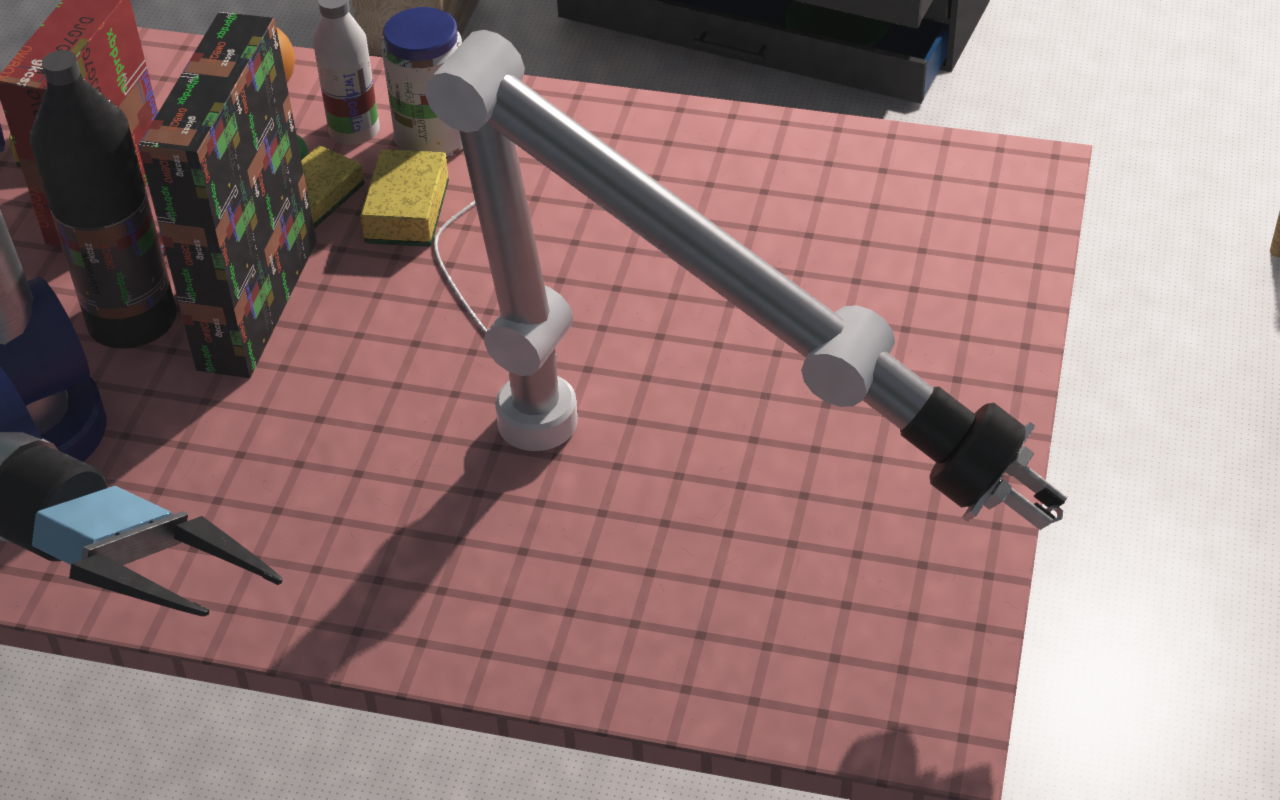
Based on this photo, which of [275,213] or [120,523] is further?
[275,213]

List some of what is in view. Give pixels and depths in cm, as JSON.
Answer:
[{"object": "sponge", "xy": [405, 198], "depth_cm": 211.8}, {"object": "bottle", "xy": [345, 75], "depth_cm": 217.4}]

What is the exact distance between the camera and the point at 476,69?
1.648 metres

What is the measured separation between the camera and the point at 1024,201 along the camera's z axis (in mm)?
2144

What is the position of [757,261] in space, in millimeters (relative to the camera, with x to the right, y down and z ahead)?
(94, -111, 1684)

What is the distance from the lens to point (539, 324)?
1833 millimetres

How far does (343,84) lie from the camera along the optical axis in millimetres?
2181

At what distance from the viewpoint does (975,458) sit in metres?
1.665

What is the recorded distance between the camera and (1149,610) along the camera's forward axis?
2.844 metres

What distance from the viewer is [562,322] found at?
1855mm

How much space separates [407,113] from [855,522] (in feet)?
2.190

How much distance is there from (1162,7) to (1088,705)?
5.102 feet

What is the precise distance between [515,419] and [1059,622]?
3.880ft

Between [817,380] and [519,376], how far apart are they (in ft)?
1.015

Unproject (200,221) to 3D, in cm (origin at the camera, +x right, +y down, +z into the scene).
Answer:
(-38.8, -15.8, 186.1)

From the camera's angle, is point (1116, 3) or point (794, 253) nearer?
point (794, 253)

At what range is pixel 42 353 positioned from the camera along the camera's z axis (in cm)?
184.7

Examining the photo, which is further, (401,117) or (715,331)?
(401,117)
